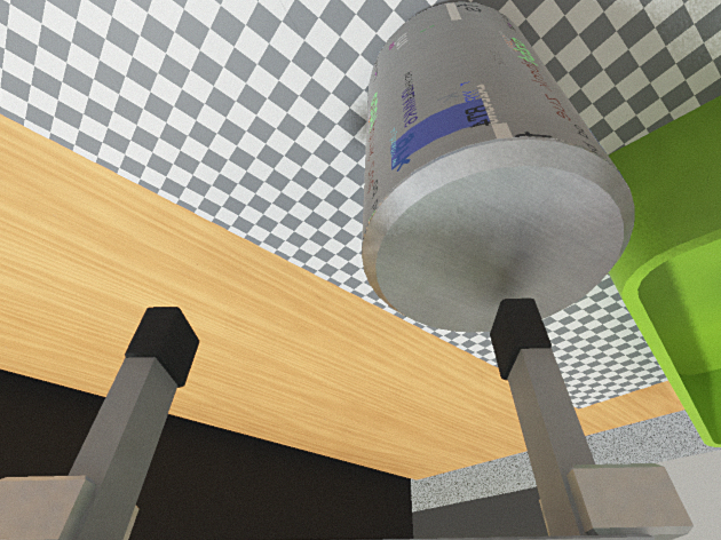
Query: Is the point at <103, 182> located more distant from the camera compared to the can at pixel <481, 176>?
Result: Yes
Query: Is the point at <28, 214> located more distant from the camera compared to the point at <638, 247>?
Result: Yes
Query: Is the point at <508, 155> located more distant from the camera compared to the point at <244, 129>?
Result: No
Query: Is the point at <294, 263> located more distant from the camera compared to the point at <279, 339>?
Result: No
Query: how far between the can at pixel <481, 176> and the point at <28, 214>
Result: 286 mm
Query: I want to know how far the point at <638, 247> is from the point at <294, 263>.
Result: 198 mm
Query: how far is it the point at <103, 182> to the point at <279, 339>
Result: 182 mm
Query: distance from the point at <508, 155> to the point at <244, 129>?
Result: 154 mm
